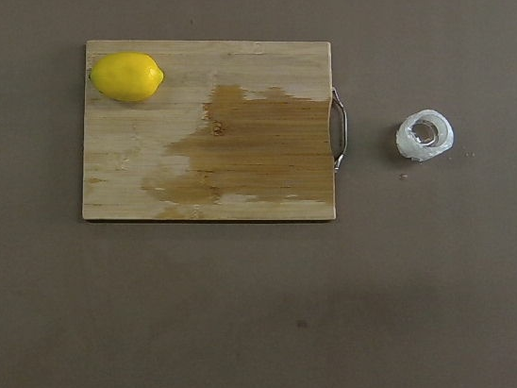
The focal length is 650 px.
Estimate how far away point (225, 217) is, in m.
0.856
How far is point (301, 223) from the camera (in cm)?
86.3
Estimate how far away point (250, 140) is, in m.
0.864
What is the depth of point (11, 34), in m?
0.897
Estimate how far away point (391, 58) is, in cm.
89.8
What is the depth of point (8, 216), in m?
0.860
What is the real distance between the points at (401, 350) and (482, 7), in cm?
48.7
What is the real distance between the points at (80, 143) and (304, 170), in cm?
30.2
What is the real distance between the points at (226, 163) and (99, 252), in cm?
20.6
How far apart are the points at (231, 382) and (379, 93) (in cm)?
43.7
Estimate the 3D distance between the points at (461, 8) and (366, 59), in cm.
15.5
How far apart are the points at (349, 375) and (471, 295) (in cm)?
19.3
